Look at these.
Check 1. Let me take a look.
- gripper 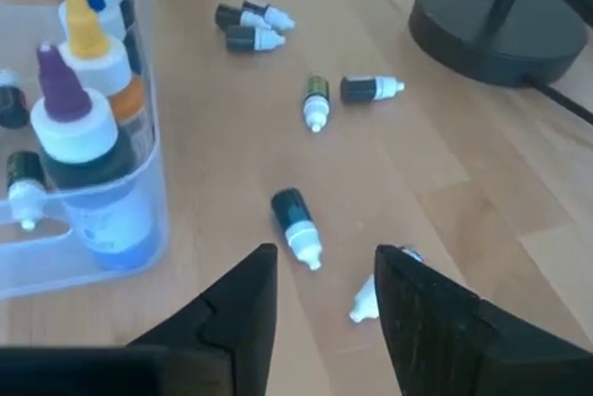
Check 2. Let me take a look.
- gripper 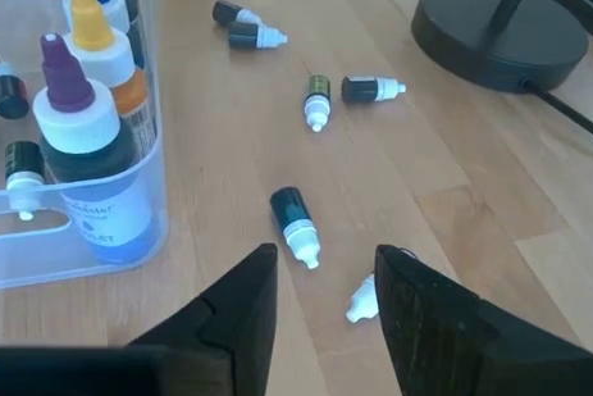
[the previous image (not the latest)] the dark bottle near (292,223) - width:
2 cm
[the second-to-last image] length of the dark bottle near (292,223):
5 cm
